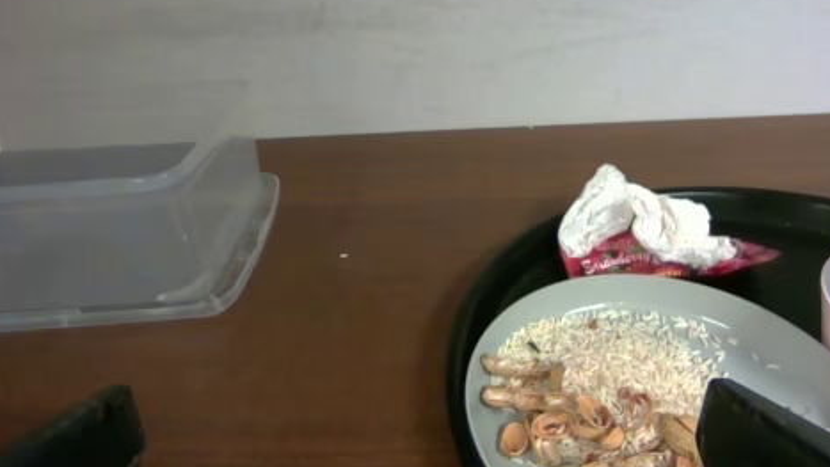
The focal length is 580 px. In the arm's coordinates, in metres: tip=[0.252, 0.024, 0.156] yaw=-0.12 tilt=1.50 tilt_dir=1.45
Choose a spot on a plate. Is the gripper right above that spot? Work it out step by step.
Plate: pixel (779, 352)
Going straight down, the gripper lands: below the picture
Error right in the picture ≈ 0.181 m
Error up in the picture ≈ 0.162 m
Picture right, in the arm's axes = (cos(yaw), sin(yaw)) = (cos(-0.12), sin(-0.12)) = (0.993, -0.120)
Picture up, in the arm's axes = (-sin(yaw), cos(yaw)) = (0.120, 0.993)
Move = error right * picture right + error up * picture up = 0.181 * (0.993, -0.120) + 0.162 * (0.120, 0.993) = (0.199, 0.139) m
New position = tip + move = (0.252, 0.024) + (0.199, 0.139) = (0.451, 0.163) m
Length of the move = sqrt(0.199^2 + 0.139^2) = 0.243 m
Lined up (within 0.02 m)? 0.243 >= 0.02, so no
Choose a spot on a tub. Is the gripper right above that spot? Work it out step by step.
Tub: pixel (52, 226)
Going straight down, the gripper lands: below the picture
Error right in the picture ≈ -0.240 m
Error up in the picture ≈ 0.240 m
Picture right, in the arm's axes = (cos(yaw), sin(yaw)) = (cos(-0.12), sin(-0.12)) = (0.993, -0.120)
Picture up, in the arm's axes = (-sin(yaw), cos(yaw)) = (0.120, 0.993)
Move = error right * picture right + error up * picture up = -0.240 * (0.993, -0.120) + 0.240 * (0.120, 0.993) = (-0.210, 0.267) m
New position = tip + move = (0.252, 0.024) + (-0.210, 0.267) = (0.042, 0.291) m
Length of the move = sqrt((-0.210)^2 + 0.267^2) = 0.340 m
Lined up (within 0.02 m)? 0.340 >= 0.02, so no
